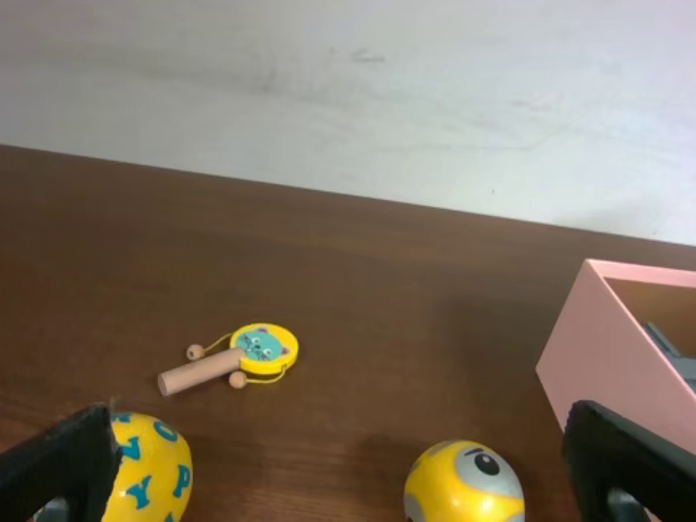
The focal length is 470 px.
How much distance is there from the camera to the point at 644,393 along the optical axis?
0.247 metres

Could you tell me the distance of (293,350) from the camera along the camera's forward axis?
0.343 meters

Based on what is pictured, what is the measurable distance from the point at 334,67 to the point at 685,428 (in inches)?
18.91

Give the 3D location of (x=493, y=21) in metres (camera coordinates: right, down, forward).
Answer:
(0.159, -0.261, 0.511)

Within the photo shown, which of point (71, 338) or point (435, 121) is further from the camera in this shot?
point (435, 121)

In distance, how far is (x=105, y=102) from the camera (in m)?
0.591

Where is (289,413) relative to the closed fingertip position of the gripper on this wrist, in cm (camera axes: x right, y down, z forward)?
(-3.7, 6.6, 21.1)

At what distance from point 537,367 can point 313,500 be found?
0.689 feet

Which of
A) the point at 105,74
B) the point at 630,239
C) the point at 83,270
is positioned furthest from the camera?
the point at 630,239

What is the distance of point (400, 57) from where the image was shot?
0.536m

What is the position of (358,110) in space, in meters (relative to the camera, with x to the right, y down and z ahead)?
(0.013, -0.181, 0.569)

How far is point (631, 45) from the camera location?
51.1 centimetres

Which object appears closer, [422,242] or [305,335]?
[305,335]

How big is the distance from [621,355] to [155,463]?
254 mm

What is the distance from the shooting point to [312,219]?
0.552 meters

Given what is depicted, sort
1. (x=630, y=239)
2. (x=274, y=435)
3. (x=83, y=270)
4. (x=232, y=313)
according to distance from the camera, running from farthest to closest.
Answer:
(x=630, y=239)
(x=83, y=270)
(x=232, y=313)
(x=274, y=435)

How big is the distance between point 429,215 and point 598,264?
0.296 metres

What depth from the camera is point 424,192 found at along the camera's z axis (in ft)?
2.021

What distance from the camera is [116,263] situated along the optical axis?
42.8 centimetres

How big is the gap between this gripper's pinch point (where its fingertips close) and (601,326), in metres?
0.254

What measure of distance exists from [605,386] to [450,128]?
376mm

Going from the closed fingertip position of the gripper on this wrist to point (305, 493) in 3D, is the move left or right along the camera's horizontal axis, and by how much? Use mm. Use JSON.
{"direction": "left", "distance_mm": 22}

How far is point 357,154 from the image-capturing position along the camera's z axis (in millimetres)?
597

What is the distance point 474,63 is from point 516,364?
1.131 feet

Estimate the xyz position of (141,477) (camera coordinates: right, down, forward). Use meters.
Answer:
(-0.091, 0.095, 0.205)

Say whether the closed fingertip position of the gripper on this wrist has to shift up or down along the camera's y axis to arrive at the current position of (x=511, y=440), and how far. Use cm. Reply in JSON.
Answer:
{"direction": "down", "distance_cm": 8.5}
